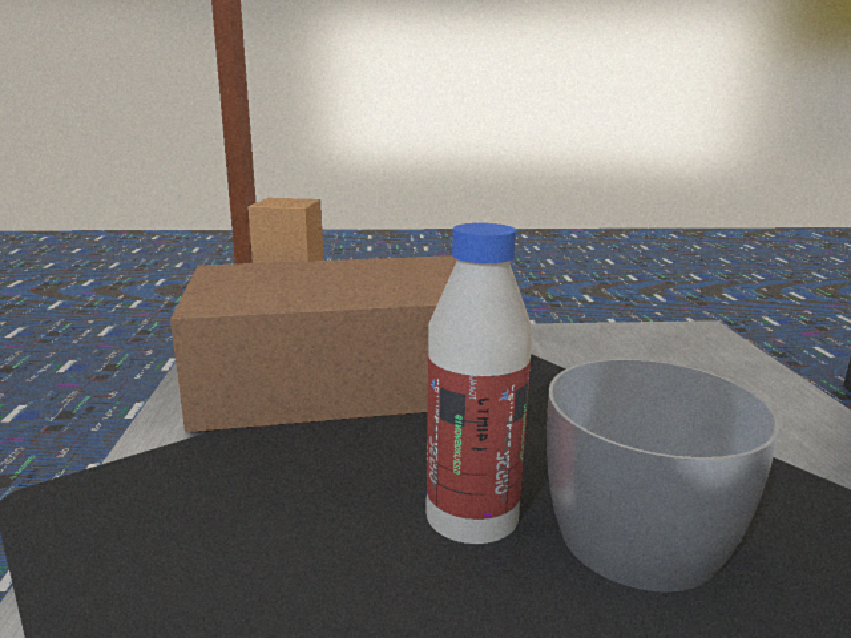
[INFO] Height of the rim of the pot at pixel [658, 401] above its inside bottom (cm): 7.6 cm
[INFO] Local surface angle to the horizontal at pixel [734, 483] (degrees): 88 deg
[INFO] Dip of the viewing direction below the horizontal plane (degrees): 20 deg
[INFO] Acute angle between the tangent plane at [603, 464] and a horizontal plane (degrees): 89 deg
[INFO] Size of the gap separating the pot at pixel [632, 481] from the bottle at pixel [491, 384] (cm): 1.0 cm
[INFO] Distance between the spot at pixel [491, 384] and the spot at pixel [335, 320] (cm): 16.0 cm
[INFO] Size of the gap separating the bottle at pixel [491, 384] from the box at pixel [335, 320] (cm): 9.5 cm
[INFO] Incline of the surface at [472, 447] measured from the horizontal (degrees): 90 deg
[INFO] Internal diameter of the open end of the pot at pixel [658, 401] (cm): 10.2 cm
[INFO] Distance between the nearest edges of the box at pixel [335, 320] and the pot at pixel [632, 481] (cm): 10.6 cm
